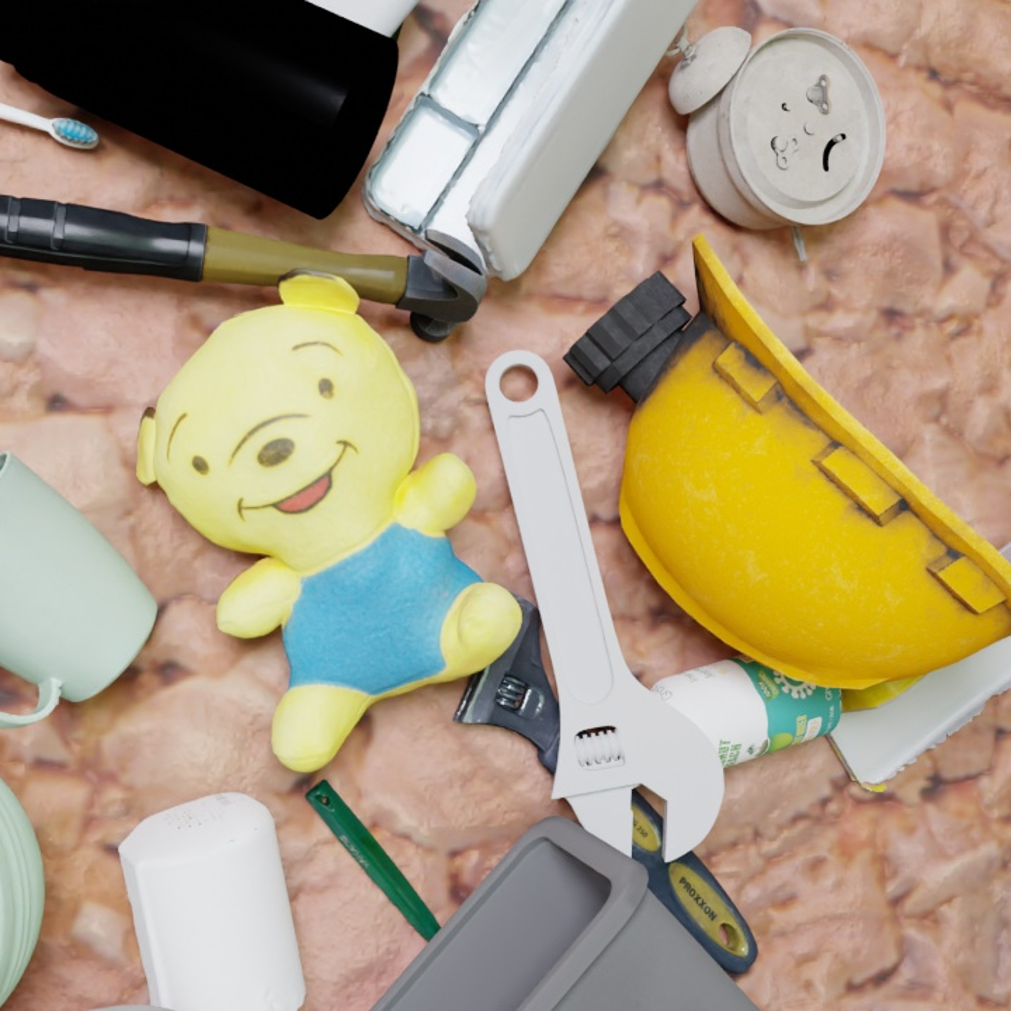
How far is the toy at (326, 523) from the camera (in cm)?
63.2
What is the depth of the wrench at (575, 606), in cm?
67.1
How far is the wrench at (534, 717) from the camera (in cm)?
70.0
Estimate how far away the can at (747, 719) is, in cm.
70.2
